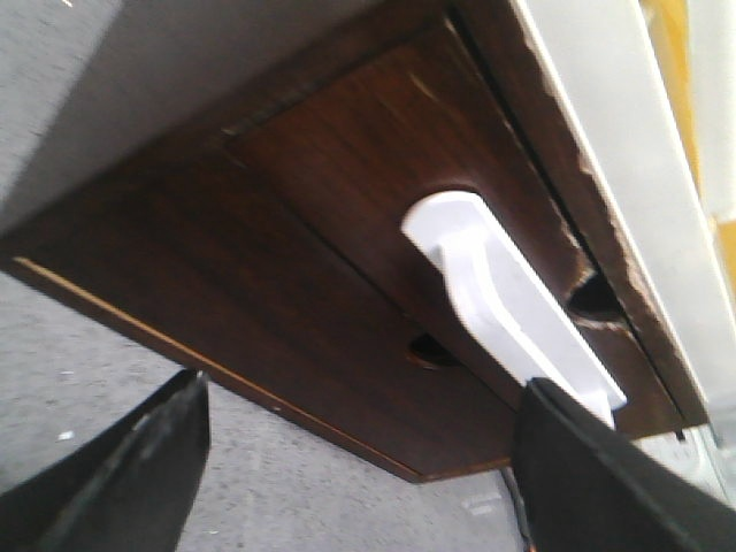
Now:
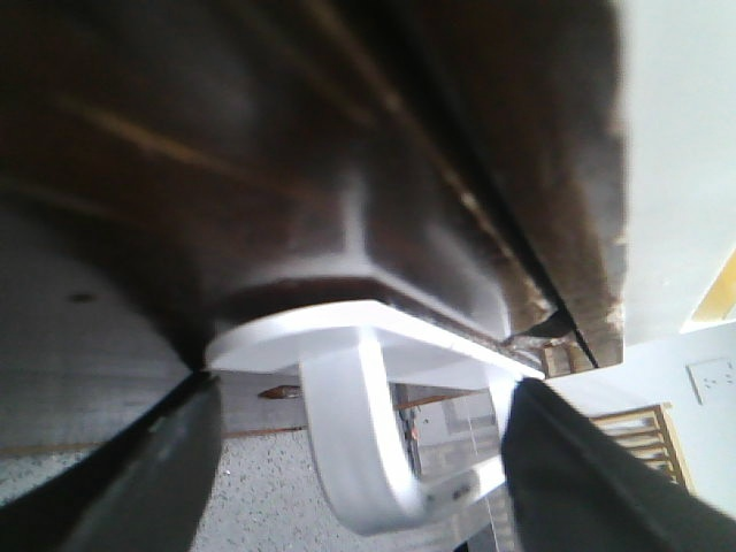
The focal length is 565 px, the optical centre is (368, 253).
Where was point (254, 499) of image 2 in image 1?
[387, 531]
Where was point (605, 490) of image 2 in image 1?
on the gripper
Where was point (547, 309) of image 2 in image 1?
[586, 262]
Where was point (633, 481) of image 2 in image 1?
on the gripper
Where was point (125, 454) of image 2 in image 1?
on the gripper
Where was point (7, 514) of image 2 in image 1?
on the gripper
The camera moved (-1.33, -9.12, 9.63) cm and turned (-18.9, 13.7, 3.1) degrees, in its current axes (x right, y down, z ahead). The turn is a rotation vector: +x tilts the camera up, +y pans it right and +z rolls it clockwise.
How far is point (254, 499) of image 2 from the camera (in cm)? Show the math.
Match in image 1: (387, 531)
Lens distortion: small
With the camera's turn undone = (387, 531) rotated by (18.9, -13.7, -3.1) degrees = (263, 330)
Shift in y = 330 - 499 = -169 px
Pixels from centre = 330 - 253 = 77 px
Depth = (focal length * move down - pixels from centre * move ahead) / shift = (565 * (-9.12) - 77 * 9.63) / (-169) = (-5152.8 - 741.51) / (-169) = -5894.31 / (-169) = 34.9 cm
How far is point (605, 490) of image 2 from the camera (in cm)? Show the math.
Match in image 1: it moves with the camera, so can't triangulate
Estimated depth ~ 7.6 cm
